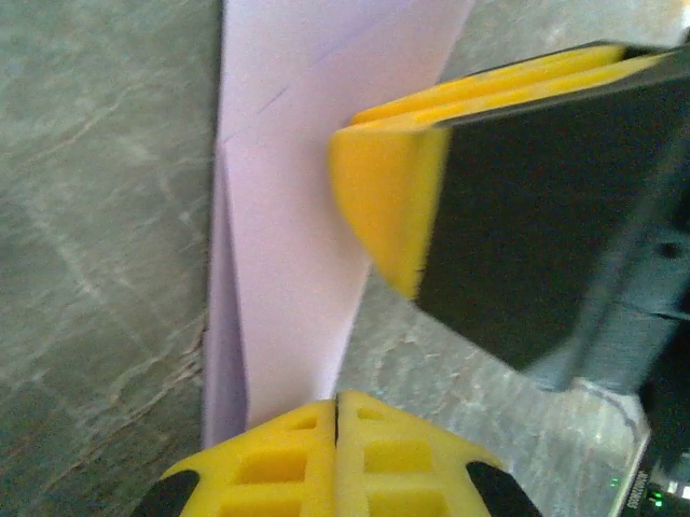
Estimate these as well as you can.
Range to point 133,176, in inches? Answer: Approximately 3.1 inches
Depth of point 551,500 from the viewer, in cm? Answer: Approximately 23.2 centimetres
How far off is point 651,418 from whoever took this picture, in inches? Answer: Approximately 3.2 inches
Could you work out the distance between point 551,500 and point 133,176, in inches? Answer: Approximately 10.4 inches
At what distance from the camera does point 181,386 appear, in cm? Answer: Approximately 8.6 centimetres
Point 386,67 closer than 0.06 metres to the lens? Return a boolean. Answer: False
